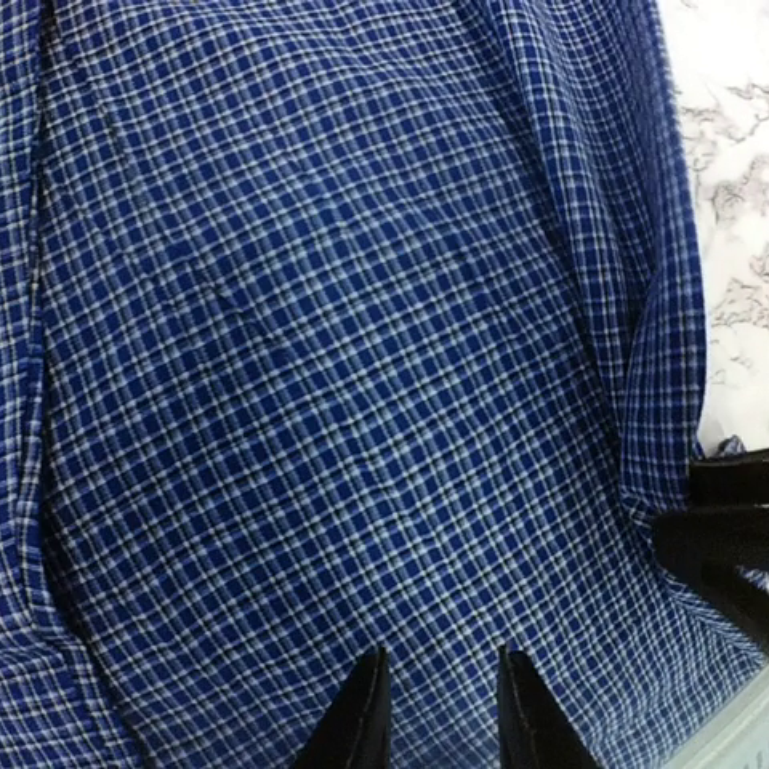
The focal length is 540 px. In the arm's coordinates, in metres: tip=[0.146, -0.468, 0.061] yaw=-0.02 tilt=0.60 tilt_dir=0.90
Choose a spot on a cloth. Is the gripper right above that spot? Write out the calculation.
Cloth: pixel (310, 300)
Where the gripper would land: (378, 602)
Offset right in the picture ≈ -0.016 m
Offset up in the picture ≈ 0.079 m
Picture right, in the arm's axes = (cos(yaw), sin(yaw)) = (cos(-0.02), sin(-0.02)) = (1.000, -0.020)
Picture up, in the arm's axes = (-sin(yaw), cos(yaw)) = (0.020, 1.000)
Move = offset right × picture right + offset up × picture up = -0.016 × (1.000, -0.020) + 0.079 × (0.020, 1.000) = (-0.014, 0.079) m
Goal = tip + move = (0.146, -0.468) + (-0.014, 0.079) = (0.132, -0.389) m
Length of the move = √((-0.014)² + 0.079²) = 0.080 m
Lined up (within 0.02 m)? 0.080 ≥ 0.02, so no
